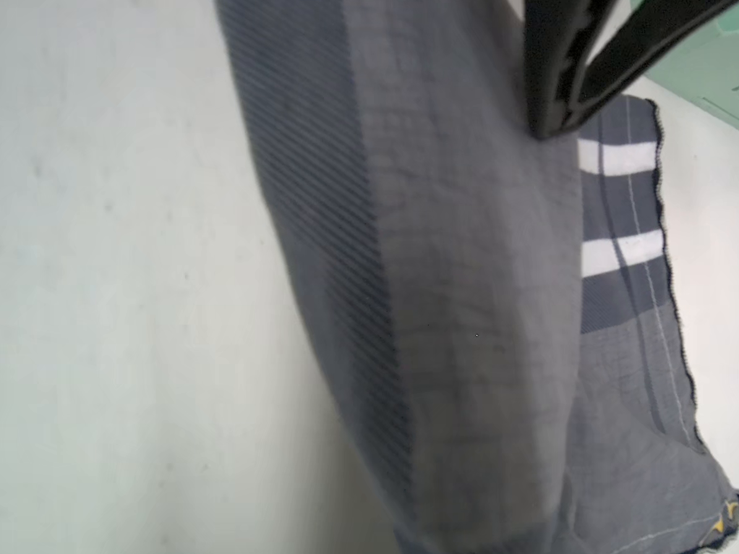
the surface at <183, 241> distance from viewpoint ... 10.9 cm.
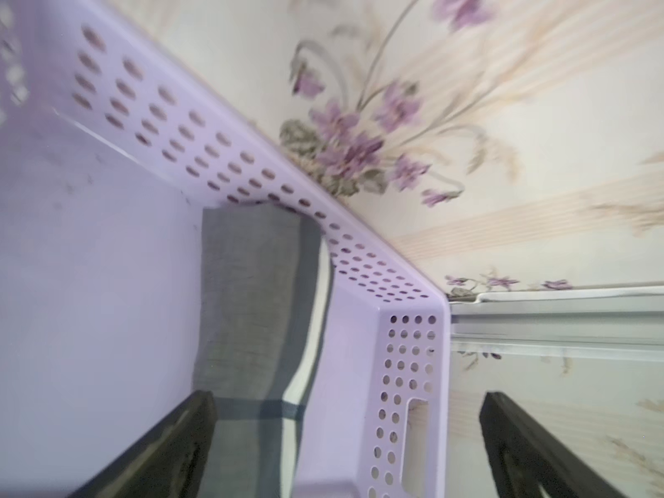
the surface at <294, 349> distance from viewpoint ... 15.6 cm.
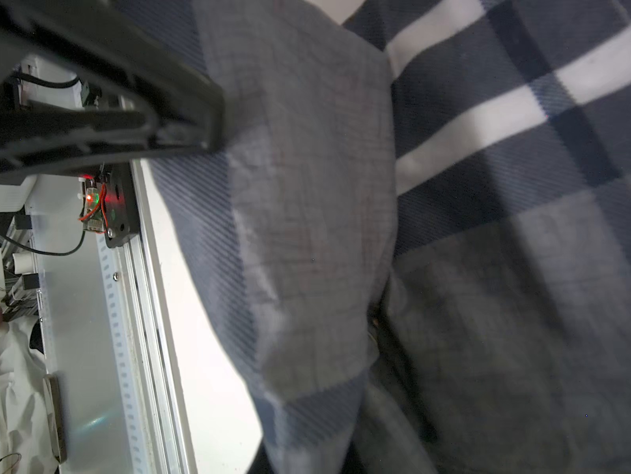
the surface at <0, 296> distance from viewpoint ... 66.8 cm.
